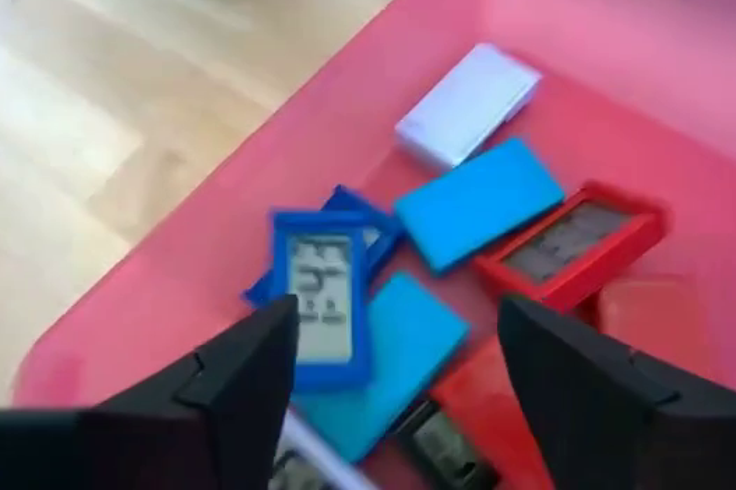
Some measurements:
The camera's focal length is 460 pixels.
Q1. What about the blue block near (x=497, y=190), within 64 millimetres of the jaw tips?
A1. no

Q2. vertical offset, wrist-cam image, gripper line to the pink tray near (x=668, y=113)
(in millimetres)
A2. up by 36 millimetres

Q3. Tell me if the pink tray near (x=668, y=113) is further right than the fingers.
A3. yes

Q4. From the wrist camera view, how far is the little display near (x=560, y=245) from the fingertips in millimetres?
A4. approx. 88 millimetres

Q5. Find the distance between the pink tray near (x=668, y=113) and the camera. (in millimetres)
A5. approx. 203 millimetres

